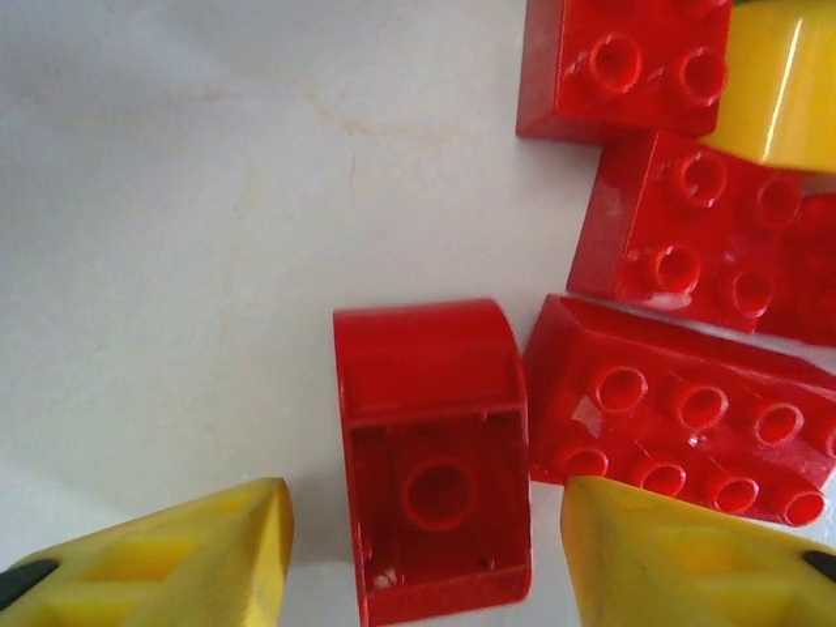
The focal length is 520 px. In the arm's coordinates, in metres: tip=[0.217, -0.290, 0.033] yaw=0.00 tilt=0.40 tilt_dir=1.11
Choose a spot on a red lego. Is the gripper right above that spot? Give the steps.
Red lego: at (431, 379)
Going straight down, the gripper lands at: (427, 503)
Offset right in the picture ≈ 0.000 m
Offset up in the picture ≈ 0.025 m
Picture right, in the arm's axes = (cos(yaw), sin(yaw)) = (cos(0.00), sin(0.00)) = (1.000, 0.000)
Picture up, in the arm's axes = (-sin(yaw), cos(yaw)) = (0.000, 1.000)
Move = offset right × picture right + offset up × picture up = 0.000 × (1.000, 0.000) + 0.025 × (0.000, 1.000) = (0.000, 0.025) m
Target = tip + move = (0.217, -0.290) + (0.000, 0.025) = (0.217, -0.265) m
Length of the move = √(0.000² + 0.025²) = 0.025 m
Lined up (within 0.02 m)? 0.025 ≥ 0.02, so no
